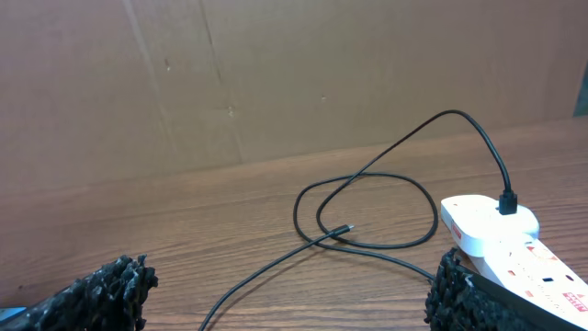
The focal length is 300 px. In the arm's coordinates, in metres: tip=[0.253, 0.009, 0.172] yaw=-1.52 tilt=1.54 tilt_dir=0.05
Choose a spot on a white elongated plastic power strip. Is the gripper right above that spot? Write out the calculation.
White elongated plastic power strip: at (513, 260)
Going straight down, the gripper lands: below the picture
Offset right in the picture ~ 0.175 m
Offset up in the picture ~ 0.131 m
Picture right, in the arm's axes = (cos(yaw), sin(yaw)) = (cos(-1.52), sin(-1.52)) = (0.051, -0.999)
Picture up, in the arm's axes = (-sin(yaw), cos(yaw)) = (0.999, 0.051)
Move = offset right * picture right + offset up * picture up = 0.175 * (0.051, -0.999) + 0.131 * (0.999, 0.051) = (0.140, -0.168) m
Goal = tip + move = (0.253, 0.009) + (0.140, -0.168) = (0.393, -0.159) m
Length of the move = sqrt(0.140**2 + (-0.168)**2) = 0.219 m
Lined up (within 0.02 m)? 0.219 >= 0.02, so no
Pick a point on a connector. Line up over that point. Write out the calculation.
Connector: at (507, 201)
Going straight down, the gripper lands: below the picture
Offset right in the picture ~ 0.181 m
Offset up in the picture ~ 0.159 m
Picture right, in the arm's axes = (cos(yaw), sin(yaw)) = (cos(-1.52), sin(-1.52)) = (0.051, -0.999)
Picture up, in the arm's axes = (-sin(yaw), cos(yaw)) = (0.999, 0.051)
Move = offset right * picture right + offset up * picture up = 0.181 * (0.051, -0.999) + 0.159 * (0.999, 0.051) = (0.168, -0.173) m
Goal = tip + move = (0.253, 0.009) + (0.168, -0.173) = (0.421, -0.164) m
Length of the move = sqrt(0.168**2 + (-0.173)**2) = 0.241 m
Lined up before the move (within 0.02 m)? 0.241 >= 0.02, so no
